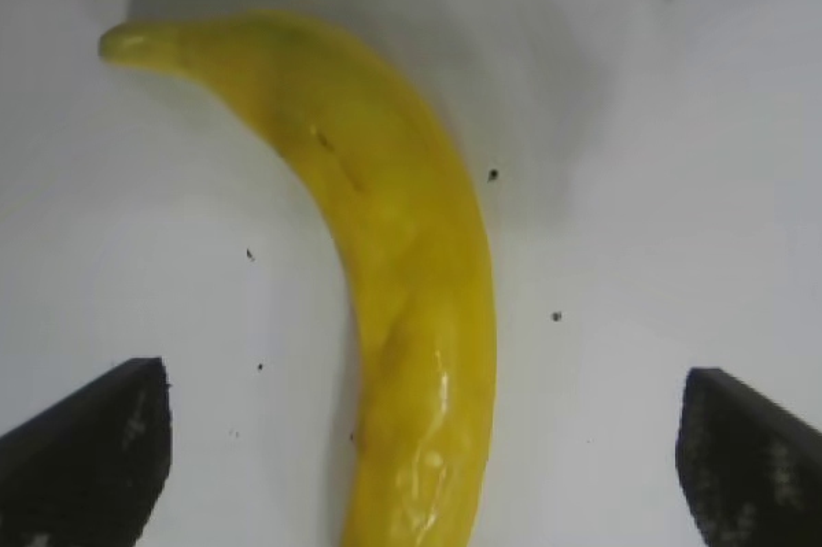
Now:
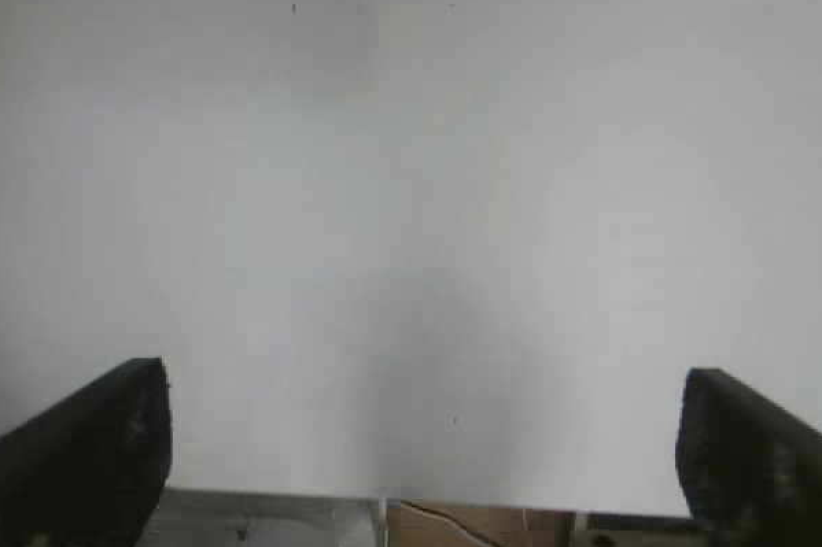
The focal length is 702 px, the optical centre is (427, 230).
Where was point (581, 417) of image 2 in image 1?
out of view
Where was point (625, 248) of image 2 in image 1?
out of view
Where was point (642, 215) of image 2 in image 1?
out of view
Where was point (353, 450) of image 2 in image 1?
out of view
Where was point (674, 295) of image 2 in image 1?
out of view
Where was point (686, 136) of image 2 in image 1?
out of view
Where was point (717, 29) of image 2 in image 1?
out of view
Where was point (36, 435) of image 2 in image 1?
on the gripper
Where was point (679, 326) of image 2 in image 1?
out of view
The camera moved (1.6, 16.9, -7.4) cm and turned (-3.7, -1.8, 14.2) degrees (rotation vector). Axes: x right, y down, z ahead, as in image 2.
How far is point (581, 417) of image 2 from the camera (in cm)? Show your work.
Match in image 1: out of view, so can't triangulate
Estimated depth ≈ 32.7 cm
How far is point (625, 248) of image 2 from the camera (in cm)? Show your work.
Match in image 1: out of view, so can't triangulate
Estimated depth ≈ 31.2 cm
